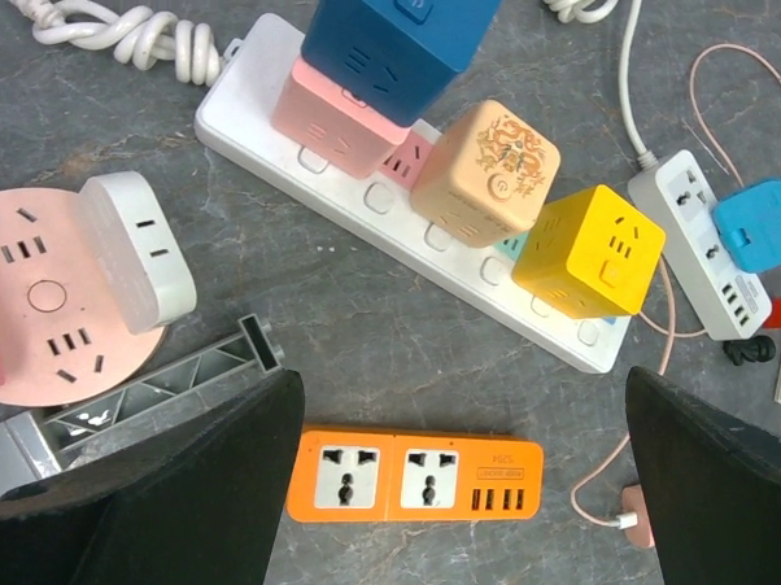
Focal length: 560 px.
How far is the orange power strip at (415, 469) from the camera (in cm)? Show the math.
Real size ≈ 5.0 cm
Endpoints: (415, 433), (415, 520)
Apparent size = 520 − 433 = 87 px
Distance = focal length × real size / apparent size = 560 × 5.0 / 87 = 32.2 cm
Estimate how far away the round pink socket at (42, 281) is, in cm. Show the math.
Real size ≈ 9.9 cm
Endpoints: (8, 191), (86, 398)
Apparent size = √((86 − 8)² + (398 − 191)²) = 221 px
Distance = focal length × real size / apparent size = 560 × 9.9 / 221 = 25.1 cm
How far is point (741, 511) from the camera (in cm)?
8.7
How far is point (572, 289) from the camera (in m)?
0.331
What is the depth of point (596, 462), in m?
0.420
